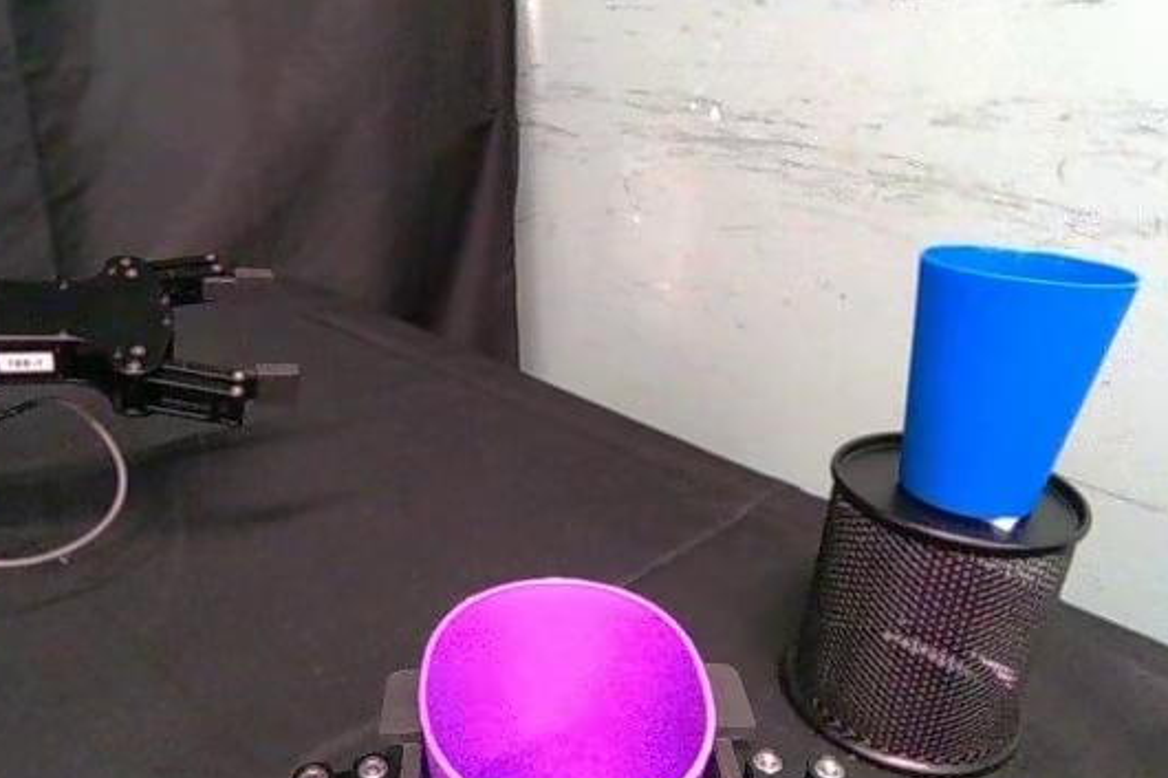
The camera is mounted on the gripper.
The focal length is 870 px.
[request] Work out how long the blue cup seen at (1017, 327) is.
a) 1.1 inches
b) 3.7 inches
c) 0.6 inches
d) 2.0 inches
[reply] b
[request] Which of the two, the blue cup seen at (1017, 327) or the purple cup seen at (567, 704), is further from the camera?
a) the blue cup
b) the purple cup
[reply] a
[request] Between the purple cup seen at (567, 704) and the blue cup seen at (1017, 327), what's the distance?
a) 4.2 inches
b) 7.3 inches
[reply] b
